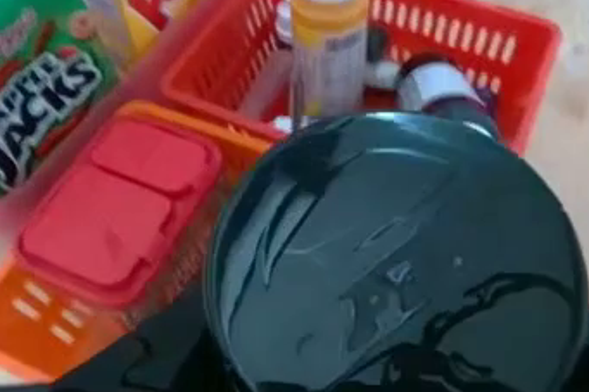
claw tip to the red-lidded tub at (123, 204) distance (cm)	9.7
TCP centering move for the yellow-capped bottle at (325, 7) (cm; positive means right and down)	[-0.7, -4.5]
distance, fingertips to the dark round can at (397, 282) (cm)	3.7
forward TCP travel left to the yellow-capped bottle at (325, 7) (cm)	14.2
